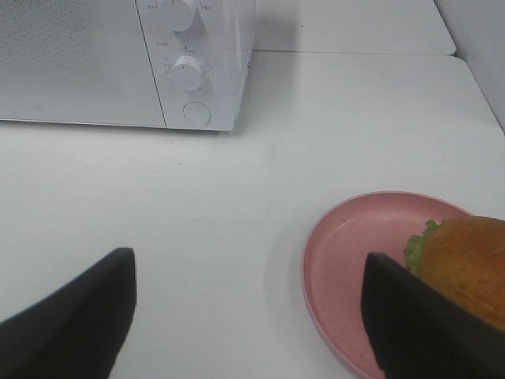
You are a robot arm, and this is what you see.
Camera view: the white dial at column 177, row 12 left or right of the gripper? Left.
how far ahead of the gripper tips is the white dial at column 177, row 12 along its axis Close to 33.7 cm.
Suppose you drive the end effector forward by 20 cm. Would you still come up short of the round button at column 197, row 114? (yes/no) yes
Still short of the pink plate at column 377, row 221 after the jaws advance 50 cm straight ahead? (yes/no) no
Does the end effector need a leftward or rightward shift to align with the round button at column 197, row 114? Left, no doubt.
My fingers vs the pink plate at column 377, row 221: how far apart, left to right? Close to 13.3 cm to the right.
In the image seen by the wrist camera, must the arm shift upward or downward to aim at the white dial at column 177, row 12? Shift up, then it points at the white dial at column 177, row 12.
